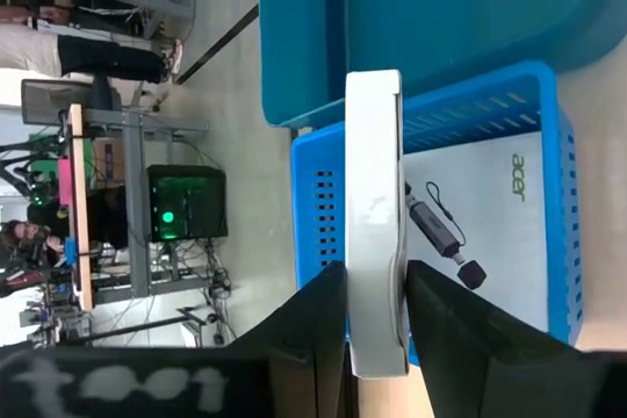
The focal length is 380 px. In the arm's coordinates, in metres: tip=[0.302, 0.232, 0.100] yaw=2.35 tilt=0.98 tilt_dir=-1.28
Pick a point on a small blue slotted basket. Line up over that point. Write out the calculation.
Small blue slotted basket: at (517, 197)
Spot straight below the gripper: (523, 263)
Gap right in the picture ≈ 0.001 m
Gap up in the picture ≈ 0.027 m
Picture right, in the arm's axes = (cos(yaw), sin(yaw)) = (cos(2.35), sin(2.35)) = (-0.703, 0.711)
Picture up, in the arm's axes = (-sin(yaw), cos(yaw)) = (-0.711, -0.703)
Move = gap right × picture right + gap up × picture up = 0.001 × (-0.703, 0.711) + 0.027 × (-0.711, -0.703) = (-0.020, -0.018) m
New position = tip + move = (0.302, 0.232) + (-0.020, -0.018) = (0.282, 0.214) m
Distance to move = √((-0.020)² + (-0.018)²) = 0.027 m
Already lined up (within 0.02 m)? 0.027 ≥ 0.02, so no
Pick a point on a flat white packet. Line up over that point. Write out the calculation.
Flat white packet: at (372, 209)
Spot straight below the gripper: (523, 263)
Gap right in the picture ≈ 0.009 m (measured in the arm's xy plane; from this camera angle, the point appears left of the landing spot)
Gap up in the picture ≈ 0.019 m
Picture right, in the arm's axes = (cos(yaw), sin(yaw)) = (cos(2.35), sin(2.35)) = (-0.703, 0.711)
Picture up, in the arm's axes = (-sin(yaw), cos(yaw)) = (-0.711, -0.703)
Move = gap right × picture right + gap up × picture up = 0.009 × (-0.703, 0.711) + 0.019 × (-0.711, -0.703) = (-0.020, -0.007) m
New position = tip + move = (0.302, 0.232) + (-0.020, -0.007) = (0.282, 0.225) m
Distance to move = √((-0.020)² + (-0.007)²) = 0.021 m
Already lined up (within 0.02 m)? 0.021 ≥ 0.02, so no
